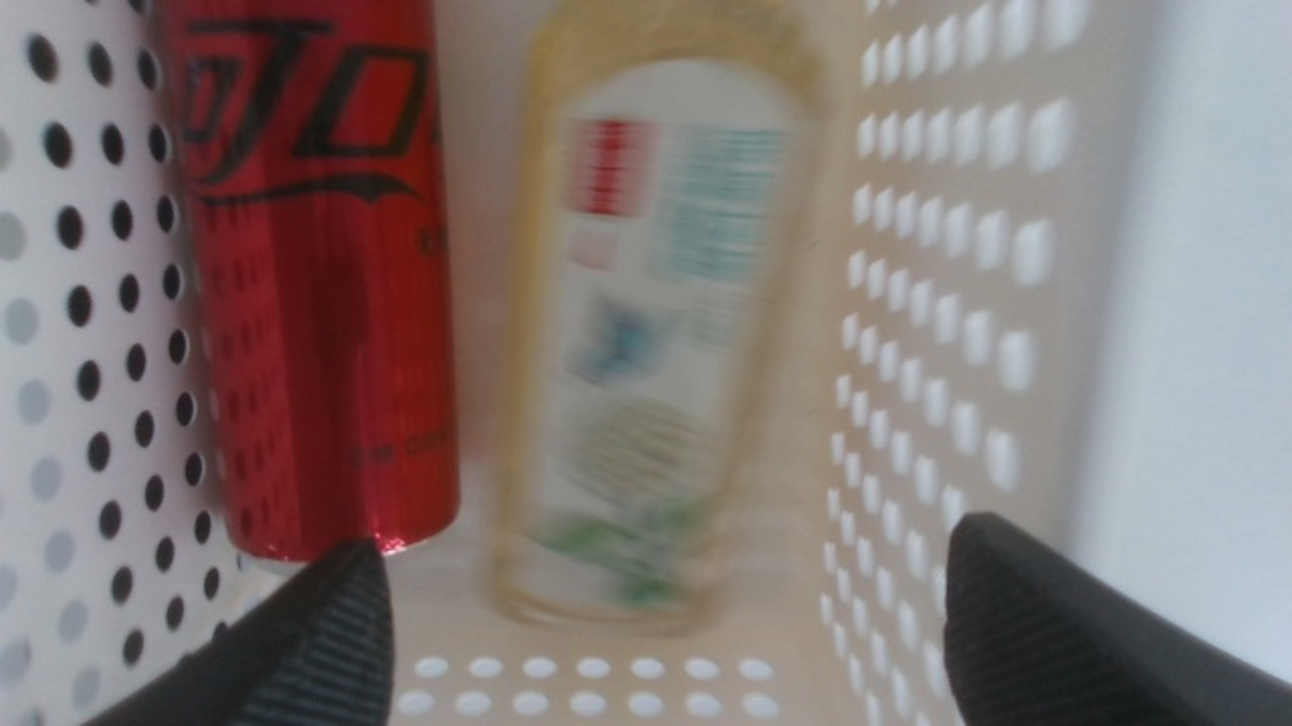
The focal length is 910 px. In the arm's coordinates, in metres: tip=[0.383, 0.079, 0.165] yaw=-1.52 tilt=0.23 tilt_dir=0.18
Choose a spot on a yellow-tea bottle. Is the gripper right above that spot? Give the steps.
Yellow-tea bottle: pixel (657, 321)
Going straight down, the gripper lands at: (681, 417)
Gap right in the image ~ -0.005 m
Gap up in the image ~ 0.024 m
Image right, in the arm's axes = (cos(yaw), sin(yaw)) = (cos(-1.52), sin(-1.52)) = (0.051, -0.999)
Image up, in the arm's axes = (-sin(yaw), cos(yaw)) = (0.999, 0.051)
Move = gap right * image right + gap up * image up = -0.005 * (0.051, -0.999) + 0.024 * (0.999, 0.051) = (0.024, 0.006) m
New position = tip + move = (0.383, 0.079) + (0.024, 0.006) = (0.407, 0.085) m
Length of the move = sqrt(0.024**2 + 0.006**2) = 0.025 m
Lined up (within 0.02 m)? 0.025 >= 0.02, so no
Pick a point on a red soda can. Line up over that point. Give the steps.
Red soda can: pixel (313, 263)
Going straight down, the gripper lands at: (681, 417)
Gap right in the image ~ -0.076 m
Gap up in the image ~ 0.042 m
Image right, in the arm's axes = (cos(yaw), sin(yaw)) = (cos(-1.52), sin(-1.52)) = (0.051, -0.999)
Image up, in the arm's axes = (-sin(yaw), cos(yaw)) = (0.999, 0.051)
Move = gap right * image right + gap up * image up = -0.076 * (0.051, -0.999) + 0.042 * (0.999, 0.051) = (0.038, 0.078) m
New position = tip + move = (0.383, 0.079) + (0.038, 0.078) = (0.421, 0.157) m
Length of the move = sqrt(0.038**2 + 0.078**2) = 0.087 m
Lined up before the move (within 0.02 m)? 0.087 >= 0.02, so no
